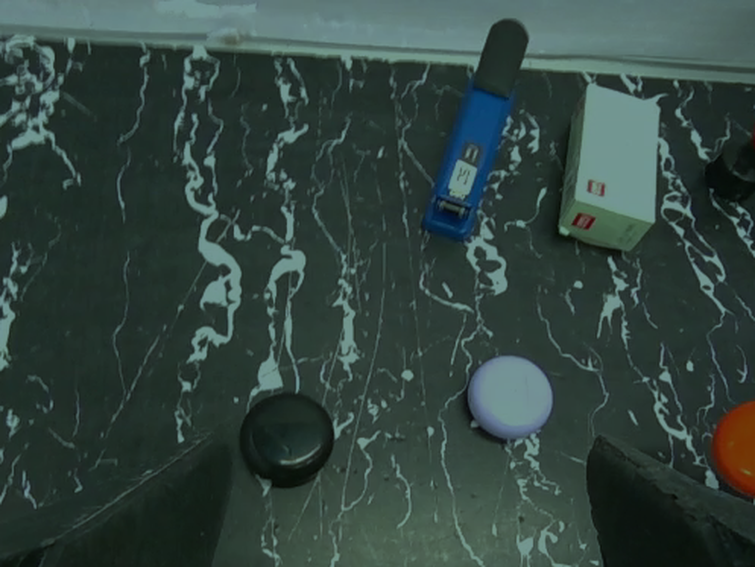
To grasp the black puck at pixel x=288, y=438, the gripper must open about 1.9 inches.
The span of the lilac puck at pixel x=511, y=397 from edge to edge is 2.0 inches.
